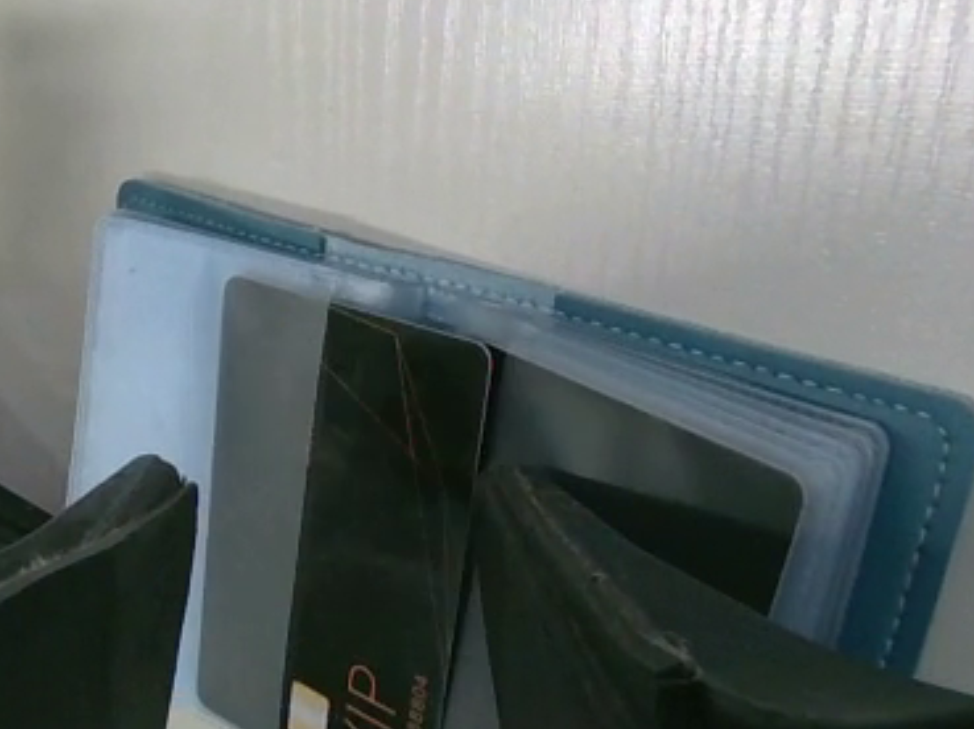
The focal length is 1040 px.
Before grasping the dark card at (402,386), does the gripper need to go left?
no
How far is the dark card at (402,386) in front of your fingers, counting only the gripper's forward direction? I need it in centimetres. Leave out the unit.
2
